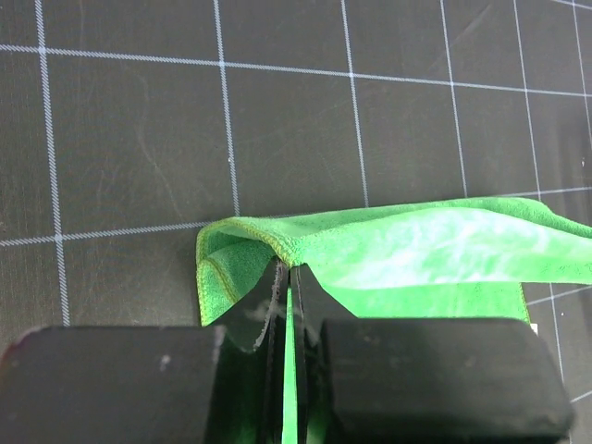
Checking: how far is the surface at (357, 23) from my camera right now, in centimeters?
Close to 29.6 cm.

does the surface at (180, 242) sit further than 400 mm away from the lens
no

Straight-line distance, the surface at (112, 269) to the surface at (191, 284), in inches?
About 1.8 in, straight-line.

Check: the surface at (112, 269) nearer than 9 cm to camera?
no

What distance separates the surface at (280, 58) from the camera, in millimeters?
266 mm, roughly.

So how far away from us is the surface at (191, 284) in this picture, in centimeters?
I'd say 23.0 cm.

